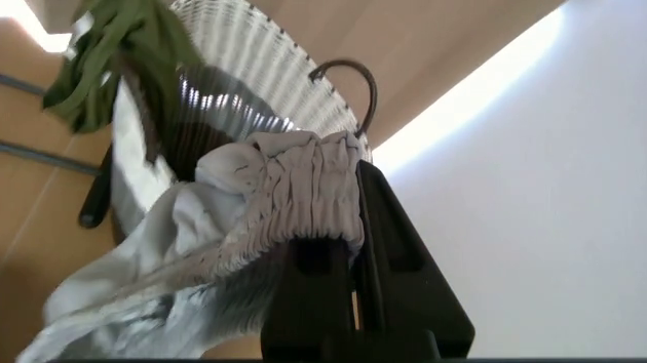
Operator: Between the spot at pixel x=465, y=39 and the spot at pixel x=505, y=177, which is at greater depth?
Robot: spot at pixel x=465, y=39
Operator: Between the spot at pixel x=291, y=16 and the spot at pixel x=269, y=64, which is at greater depth?
Robot: spot at pixel x=291, y=16
Operator: The spot at pixel x=444, y=194 from the spot at pixel x=291, y=16, distance? (Unit: mm)
Robot: 570
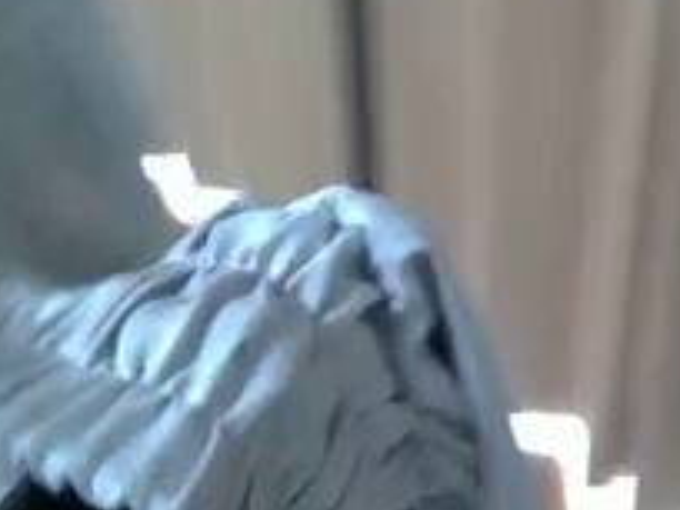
Operator: Between the spot at pixel x=588, y=58 and the spot at pixel x=165, y=45, which is at greater depth?
Robot: spot at pixel x=165, y=45
Operator: Between the spot at pixel x=655, y=68 and the spot at pixel x=571, y=461, which is at greater depth?
Robot: spot at pixel x=571, y=461
Operator: The spot at pixel x=441, y=171 from the spot at pixel x=571, y=461, distance? (Unit: mm)
Robot: 378
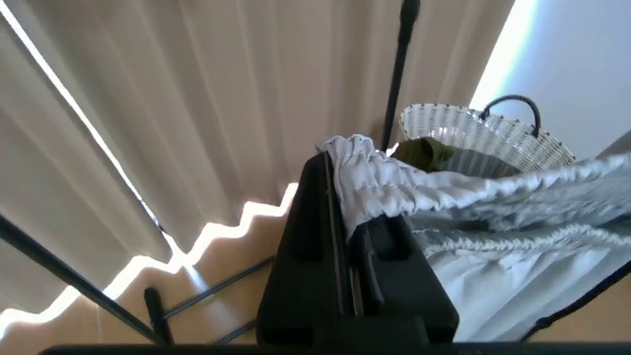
Operator: Between the spot at pixel x=515, y=156 and the spot at pixel x=405, y=24, which is at greater depth?
Robot: spot at pixel x=515, y=156
Operator: Between the spot at pixel x=72, y=260 and the spot at pixel x=456, y=67, which is at greater depth?
Robot: spot at pixel x=456, y=67
Operator: The spot at pixel x=575, y=31 from the spot at pixel x=72, y=260, distance? (Unit: mm)
Robot: 1683
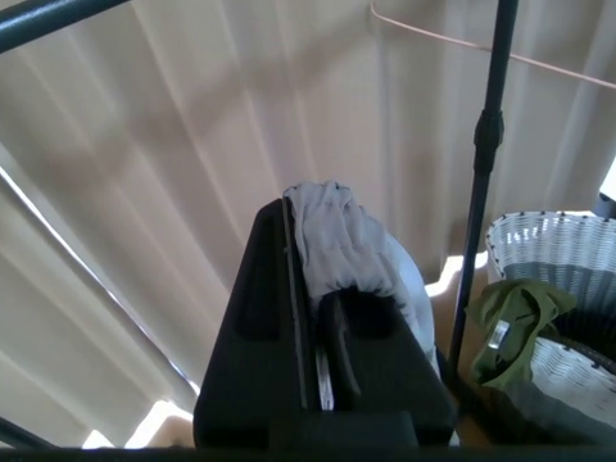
Operator: Between the spot at pixel x=519, y=419 and the spot at pixel x=548, y=329, which is at greater depth?
Robot: spot at pixel x=519, y=419
Operator: Between the spot at pixel x=453, y=173 and the spot at pixel x=543, y=172, which is at greater depth?
Robot: spot at pixel x=543, y=172
Operator: The spot at pixel x=548, y=329 from the spot at pixel x=543, y=172, distance? (Unit: mm)
Robot: 630
